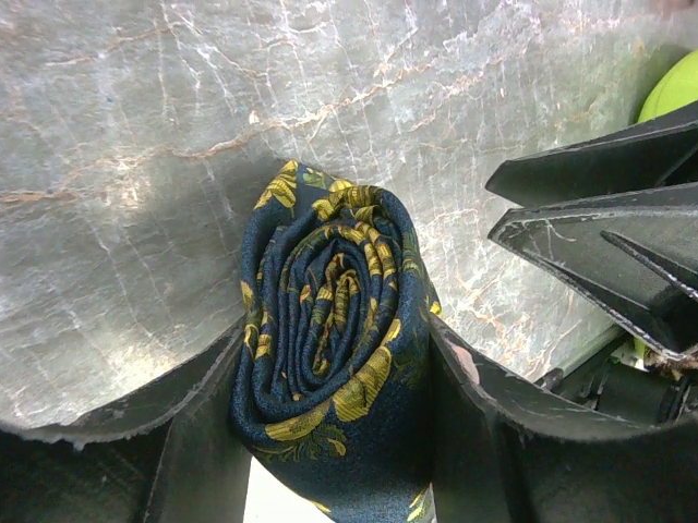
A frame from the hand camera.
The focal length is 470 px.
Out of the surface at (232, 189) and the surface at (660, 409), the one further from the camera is the surface at (660, 409).
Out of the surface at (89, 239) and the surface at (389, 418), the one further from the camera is the surface at (89, 239).
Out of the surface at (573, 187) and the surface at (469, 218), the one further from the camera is the surface at (469, 218).
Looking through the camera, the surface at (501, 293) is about 32cm away.
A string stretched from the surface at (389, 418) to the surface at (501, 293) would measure 24cm.
